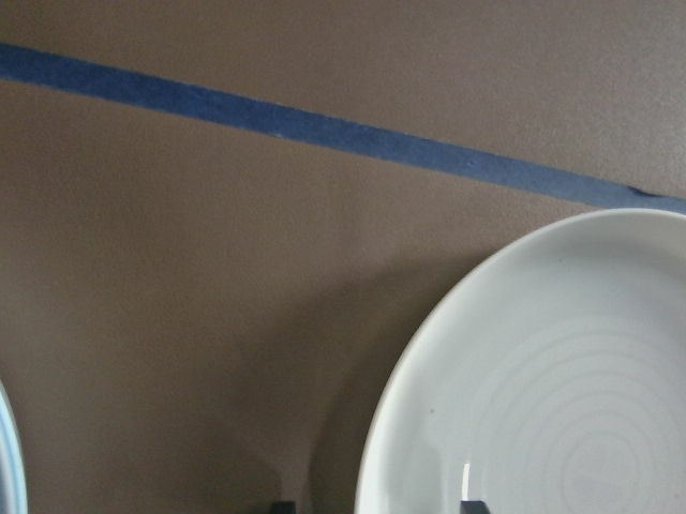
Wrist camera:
> Along the camera's optical axis, how much farther is point (x=576, y=452) than point (x=135, y=408) in centimeters? Tell me briefly.
2.8 centimeters farther.
